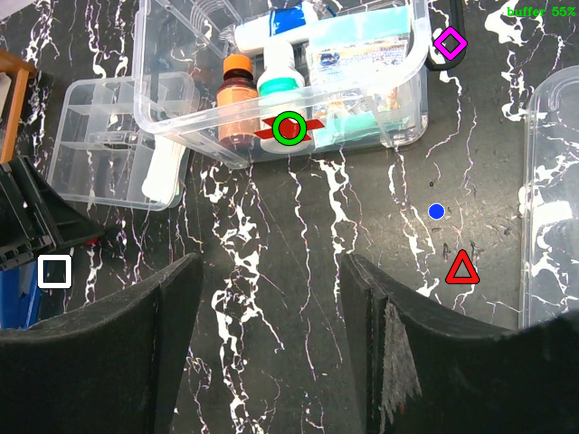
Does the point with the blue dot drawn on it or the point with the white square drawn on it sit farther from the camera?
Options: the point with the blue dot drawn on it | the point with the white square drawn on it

the point with the white square drawn on it

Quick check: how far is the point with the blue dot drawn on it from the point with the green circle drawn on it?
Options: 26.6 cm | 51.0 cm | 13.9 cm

13.9 cm

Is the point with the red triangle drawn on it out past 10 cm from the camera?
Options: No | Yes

Yes

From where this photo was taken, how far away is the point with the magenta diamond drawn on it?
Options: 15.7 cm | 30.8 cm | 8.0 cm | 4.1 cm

30.8 cm

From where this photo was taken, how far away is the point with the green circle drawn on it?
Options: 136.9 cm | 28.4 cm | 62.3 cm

28.4 cm

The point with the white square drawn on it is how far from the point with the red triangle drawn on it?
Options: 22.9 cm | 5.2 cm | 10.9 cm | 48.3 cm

48.3 cm

